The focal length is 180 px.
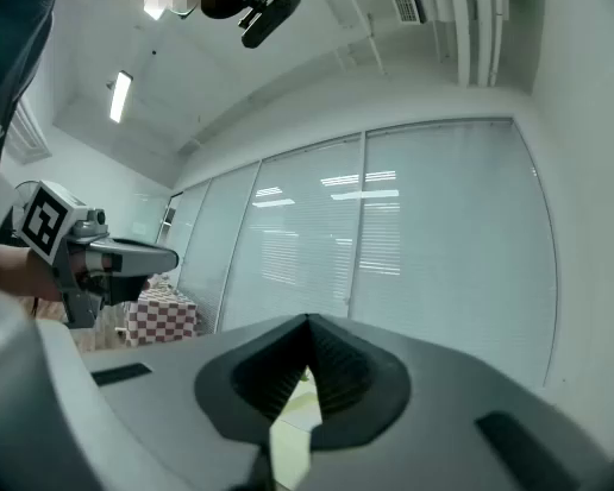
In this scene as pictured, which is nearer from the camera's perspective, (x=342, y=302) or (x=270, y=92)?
(x=342, y=302)

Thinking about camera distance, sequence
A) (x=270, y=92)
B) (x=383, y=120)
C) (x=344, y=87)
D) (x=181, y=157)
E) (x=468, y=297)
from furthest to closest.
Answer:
1. (x=181, y=157)
2. (x=270, y=92)
3. (x=344, y=87)
4. (x=383, y=120)
5. (x=468, y=297)

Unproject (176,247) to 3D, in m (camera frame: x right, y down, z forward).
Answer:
(-1.750, 0.069, 2.134)

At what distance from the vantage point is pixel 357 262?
0.962 metres

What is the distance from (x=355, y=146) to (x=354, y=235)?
26.35 inches

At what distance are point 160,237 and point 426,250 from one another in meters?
3.800

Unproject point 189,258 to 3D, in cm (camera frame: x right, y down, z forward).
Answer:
(-133.9, 17.5, 186.8)

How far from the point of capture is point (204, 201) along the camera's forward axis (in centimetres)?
203.7

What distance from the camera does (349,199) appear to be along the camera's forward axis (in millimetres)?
1070

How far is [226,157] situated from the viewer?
6.650 feet

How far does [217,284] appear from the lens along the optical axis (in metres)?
1.505

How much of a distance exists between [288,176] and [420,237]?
106.5 cm

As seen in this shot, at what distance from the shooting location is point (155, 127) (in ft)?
7.336

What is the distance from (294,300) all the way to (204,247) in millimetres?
1238

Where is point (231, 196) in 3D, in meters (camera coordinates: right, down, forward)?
(-0.786, -0.493, 1.734)

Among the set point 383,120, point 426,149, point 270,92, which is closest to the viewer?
point 426,149

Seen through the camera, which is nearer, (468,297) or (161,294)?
(468,297)

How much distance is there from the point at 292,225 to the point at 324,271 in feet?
1.342

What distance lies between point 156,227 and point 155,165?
45.26 inches

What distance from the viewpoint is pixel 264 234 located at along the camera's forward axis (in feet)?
4.457

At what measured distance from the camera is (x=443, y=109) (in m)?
0.828

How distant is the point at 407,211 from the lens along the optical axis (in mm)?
872

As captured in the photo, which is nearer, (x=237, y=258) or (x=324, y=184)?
(x=324, y=184)
